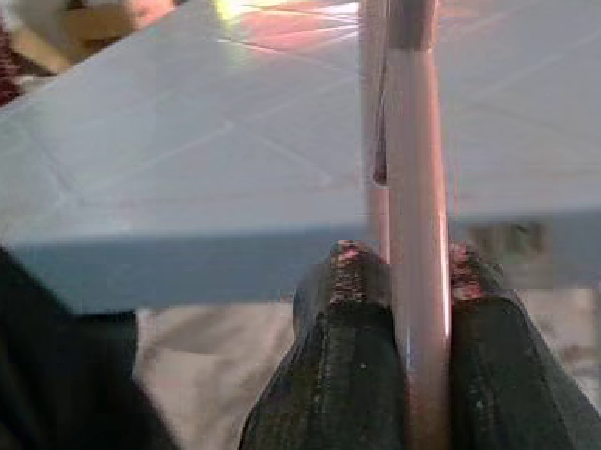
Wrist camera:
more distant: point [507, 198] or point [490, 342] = point [507, 198]
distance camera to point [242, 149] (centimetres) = 34.9
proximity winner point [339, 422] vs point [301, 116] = point [339, 422]
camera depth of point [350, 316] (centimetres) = 6.8
